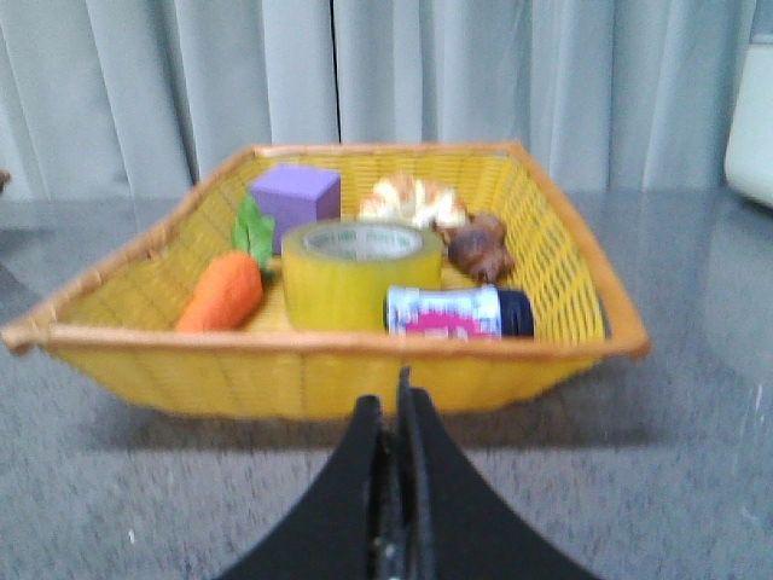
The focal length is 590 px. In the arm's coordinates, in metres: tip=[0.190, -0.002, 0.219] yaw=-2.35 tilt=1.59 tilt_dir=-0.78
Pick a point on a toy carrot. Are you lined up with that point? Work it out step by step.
Toy carrot: pixel (230, 289)
Going straight down, the gripper lands: below the image
Gap right in the image ≈ -0.110 m
Gap up in the image ≈ 0.268 m
Image right, in the arm's axes = (cos(yaw), sin(yaw)) = (cos(-2.35), sin(-2.35)) = (-0.703, -0.711)
Image up, in the arm's axes = (-sin(yaw), cos(yaw)) = (0.711, -0.703)
Move = gap right * image right + gap up * image up = -0.110 * (-0.703, -0.711) + 0.268 * (0.711, -0.703) = (0.268, -0.110) m
Target = tip + move = (0.190, -0.002) + (0.268, -0.110) = (0.458, -0.112) m
Distance to move = sqrt(0.268^2 + (-0.110)^2) = 0.290 m
Lined up (within 0.02 m)? 0.290 >= 0.02, so no
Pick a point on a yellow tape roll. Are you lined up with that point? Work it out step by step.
Yellow tape roll: pixel (342, 266)
Going straight down, the gripper lands: below the image
Gap right in the image ≈ -0.032 m
Gap up in the image ≈ 0.243 m
Image right, in the arm's axes = (cos(yaw), sin(yaw)) = (cos(-2.35), sin(-2.35)) = (-0.703, -0.711)
Image up, in the arm's axes = (-sin(yaw), cos(yaw)) = (0.711, -0.703)
Move = gap right * image right + gap up * image up = -0.032 * (-0.703, -0.711) + 0.243 * (0.711, -0.703) = (0.195, -0.148) m
Target = tip + move = (0.190, -0.002) + (0.195, -0.148) = (0.385, -0.150) m
Distance to move = sqrt(0.195^2 + (-0.148)^2) = 0.245 m
Lined up (within 0.02 m)? 0.245 >= 0.02, so no
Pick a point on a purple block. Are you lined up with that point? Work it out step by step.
Purple block: pixel (296, 193)
Going straight down, the gripper lands: below the image
Gap right in the image ≈ -0.076 m
Gap up in the image ≈ 0.379 m
Image right, in the arm's axes = (cos(yaw), sin(yaw)) = (cos(-2.35), sin(-2.35)) = (-0.703, -0.711)
Image up, in the arm's axes = (-sin(yaw), cos(yaw)) = (0.711, -0.703)
Move = gap right * image right + gap up * image up = -0.076 * (-0.703, -0.711) + 0.379 * (0.711, -0.703) = (0.323, -0.212) m
Target = tip + move = (0.190, -0.002) + (0.323, -0.212) = (0.513, -0.214) m
Distance to move = sqrt(0.323^2 + (-0.212)^2) = 0.386 m
Lined up (within 0.02 m)? 0.386 >= 0.02, so no
